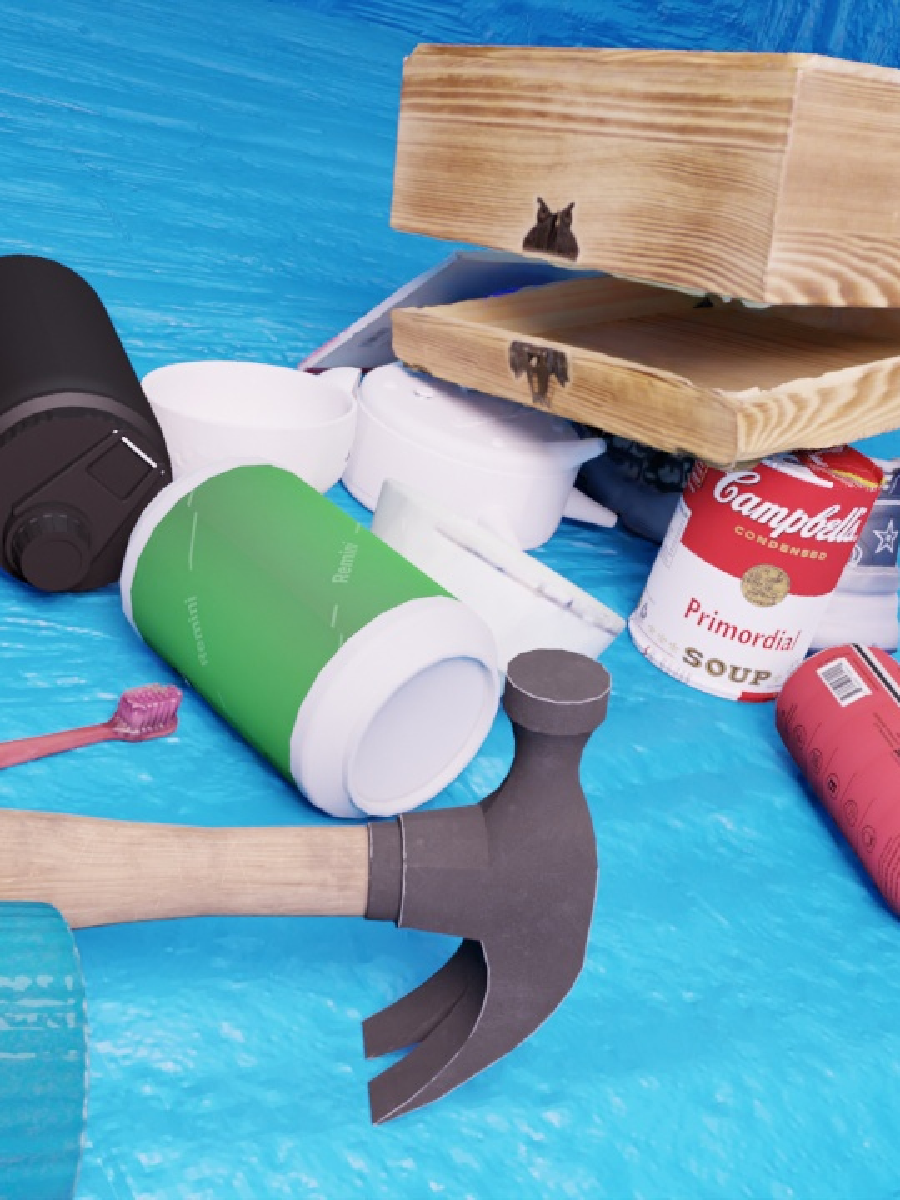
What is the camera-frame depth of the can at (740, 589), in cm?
73.8
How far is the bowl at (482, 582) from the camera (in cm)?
63.6
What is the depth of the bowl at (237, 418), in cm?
74.4
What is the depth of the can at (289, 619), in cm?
56.4
